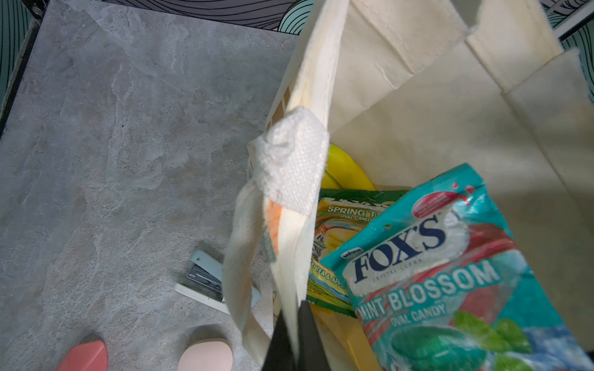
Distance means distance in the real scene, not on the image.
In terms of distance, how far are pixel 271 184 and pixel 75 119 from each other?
0.41m

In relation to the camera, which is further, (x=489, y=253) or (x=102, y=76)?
(x=102, y=76)

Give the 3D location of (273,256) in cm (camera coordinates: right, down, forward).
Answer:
(-0.6, 2.1, 7.0)

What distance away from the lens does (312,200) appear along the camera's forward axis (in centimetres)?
7.7

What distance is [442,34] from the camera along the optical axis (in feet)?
0.31

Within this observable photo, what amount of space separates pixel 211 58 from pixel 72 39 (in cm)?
21.6

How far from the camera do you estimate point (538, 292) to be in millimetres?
99

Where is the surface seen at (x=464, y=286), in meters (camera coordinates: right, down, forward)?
(0.096, 0.050, 0.116)

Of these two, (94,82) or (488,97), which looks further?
(94,82)

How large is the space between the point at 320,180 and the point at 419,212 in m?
0.09

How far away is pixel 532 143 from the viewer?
150mm

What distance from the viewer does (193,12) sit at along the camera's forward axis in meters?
0.42

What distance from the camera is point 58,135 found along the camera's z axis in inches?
11.64

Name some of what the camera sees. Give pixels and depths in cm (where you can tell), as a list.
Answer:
- teal-red candy packet (433,273): 12.4 cm
- white rope handle (289,160)
- green-yellow candy packet (341,224)

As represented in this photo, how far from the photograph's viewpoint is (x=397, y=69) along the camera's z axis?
11.7cm

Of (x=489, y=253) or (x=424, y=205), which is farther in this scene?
(x=424, y=205)

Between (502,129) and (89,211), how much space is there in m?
0.45

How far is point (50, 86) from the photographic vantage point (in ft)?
1.03
